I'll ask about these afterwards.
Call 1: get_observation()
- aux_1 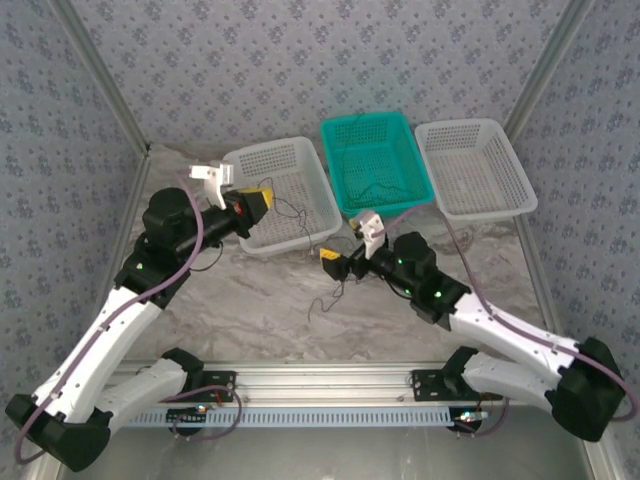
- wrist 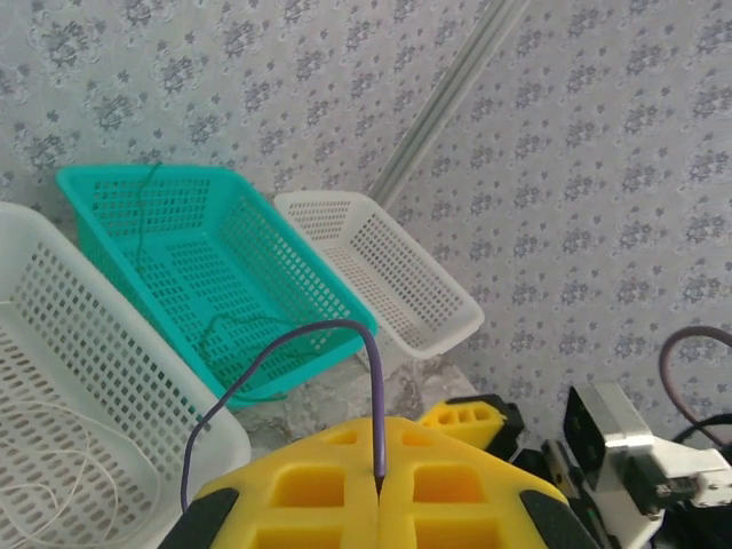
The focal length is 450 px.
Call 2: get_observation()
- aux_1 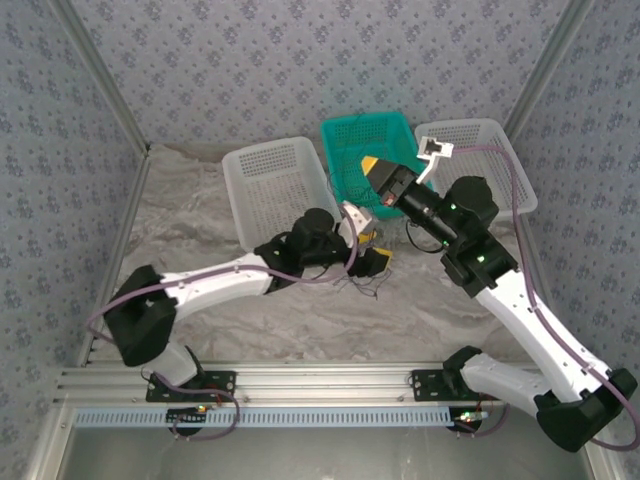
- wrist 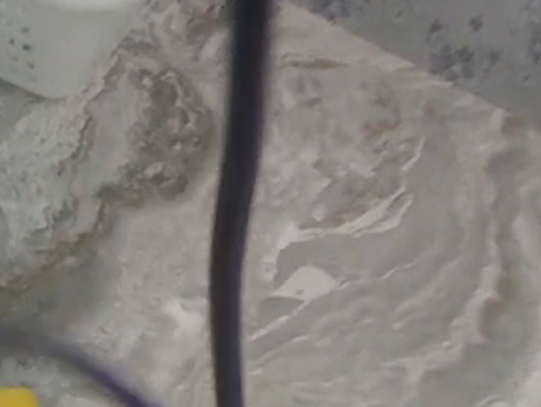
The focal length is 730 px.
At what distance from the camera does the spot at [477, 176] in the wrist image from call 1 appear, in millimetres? around 842 millimetres
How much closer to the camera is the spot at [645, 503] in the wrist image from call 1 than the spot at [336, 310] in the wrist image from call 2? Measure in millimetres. 179 millimetres
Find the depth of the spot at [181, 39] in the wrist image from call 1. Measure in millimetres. around 509 millimetres
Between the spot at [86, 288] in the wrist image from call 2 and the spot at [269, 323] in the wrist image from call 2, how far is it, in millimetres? around 89 millimetres
